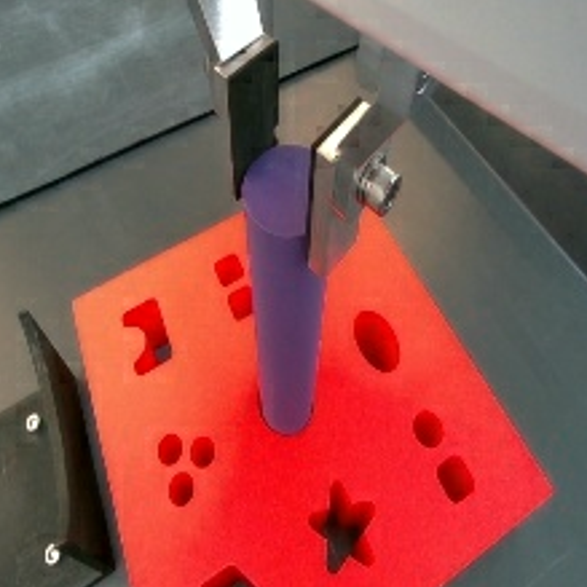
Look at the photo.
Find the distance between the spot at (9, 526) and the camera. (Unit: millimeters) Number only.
264
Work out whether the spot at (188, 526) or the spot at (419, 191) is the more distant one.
spot at (419, 191)
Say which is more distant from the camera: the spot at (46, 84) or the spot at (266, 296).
spot at (46, 84)
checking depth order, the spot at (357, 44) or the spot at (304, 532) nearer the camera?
spot at (304, 532)
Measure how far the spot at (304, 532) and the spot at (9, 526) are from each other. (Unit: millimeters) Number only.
199
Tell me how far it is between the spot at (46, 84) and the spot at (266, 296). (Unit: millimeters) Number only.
351
